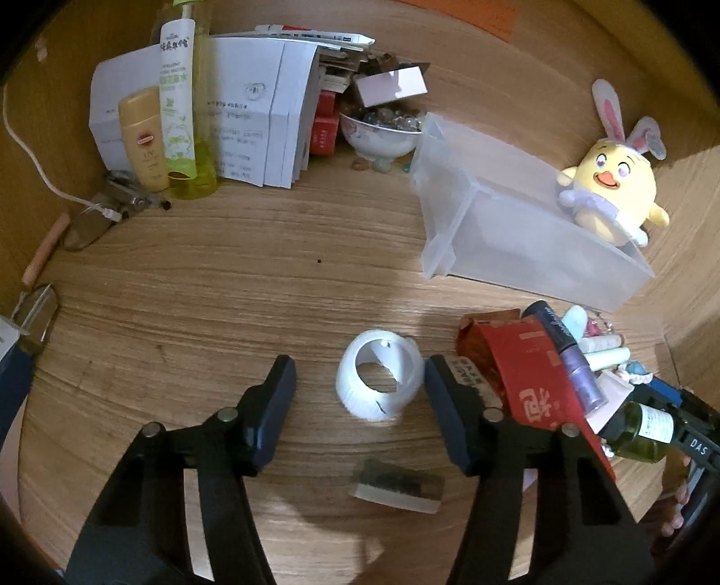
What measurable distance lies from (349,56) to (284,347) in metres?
0.242

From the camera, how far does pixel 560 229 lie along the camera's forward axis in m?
0.147

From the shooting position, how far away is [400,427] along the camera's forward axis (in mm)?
122

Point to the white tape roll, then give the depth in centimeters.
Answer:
(380, 376), 13.8 centimeters

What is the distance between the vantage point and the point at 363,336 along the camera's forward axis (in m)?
0.124

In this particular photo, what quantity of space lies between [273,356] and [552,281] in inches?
8.57

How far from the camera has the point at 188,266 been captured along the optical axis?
15.8cm

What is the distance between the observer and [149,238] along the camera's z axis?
0.165 m

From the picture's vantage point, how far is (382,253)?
0.648ft

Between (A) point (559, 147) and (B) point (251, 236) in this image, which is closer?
(B) point (251, 236)

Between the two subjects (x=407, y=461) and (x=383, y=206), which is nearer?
(x=407, y=461)

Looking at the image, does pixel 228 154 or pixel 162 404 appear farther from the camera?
pixel 228 154

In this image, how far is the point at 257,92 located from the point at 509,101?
0.342 metres

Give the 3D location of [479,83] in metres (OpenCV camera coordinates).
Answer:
(0.163, -0.280, 0.271)

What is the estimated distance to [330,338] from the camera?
0.147m

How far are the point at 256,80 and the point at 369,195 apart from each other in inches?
5.72

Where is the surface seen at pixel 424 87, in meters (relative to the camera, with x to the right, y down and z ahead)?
(0.069, -0.216, 0.231)

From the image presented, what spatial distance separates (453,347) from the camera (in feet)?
0.516
